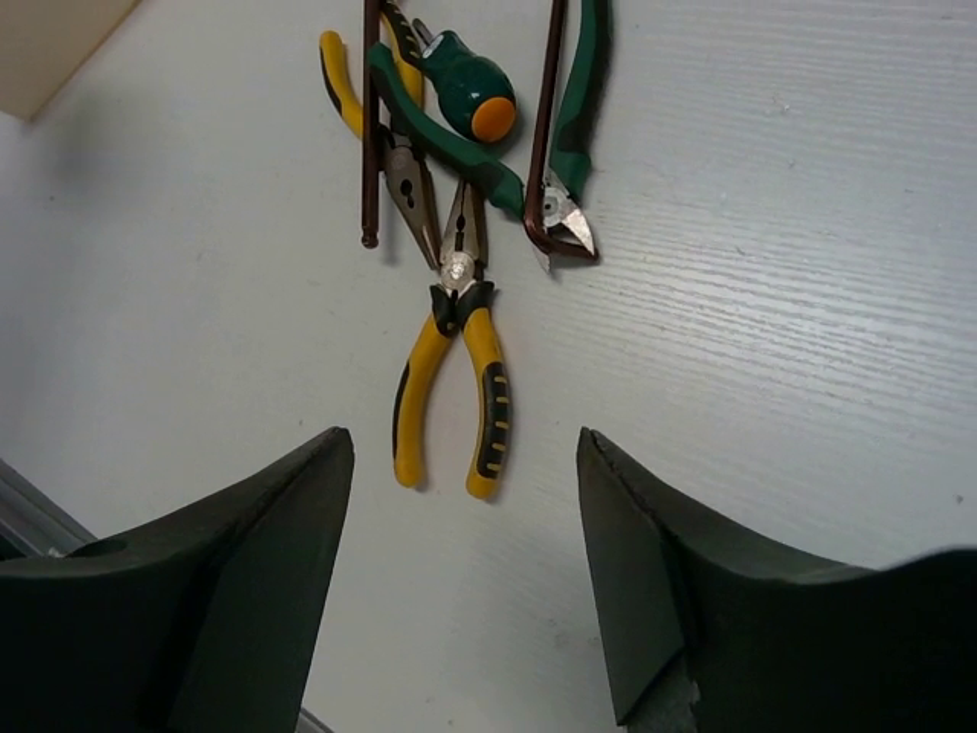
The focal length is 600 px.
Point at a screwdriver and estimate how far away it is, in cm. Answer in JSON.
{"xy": [477, 98], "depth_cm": 26.4}
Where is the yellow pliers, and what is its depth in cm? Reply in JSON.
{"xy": [463, 297], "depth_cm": 27.5}
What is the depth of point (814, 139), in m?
0.227
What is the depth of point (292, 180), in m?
0.354
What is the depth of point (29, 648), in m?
0.049
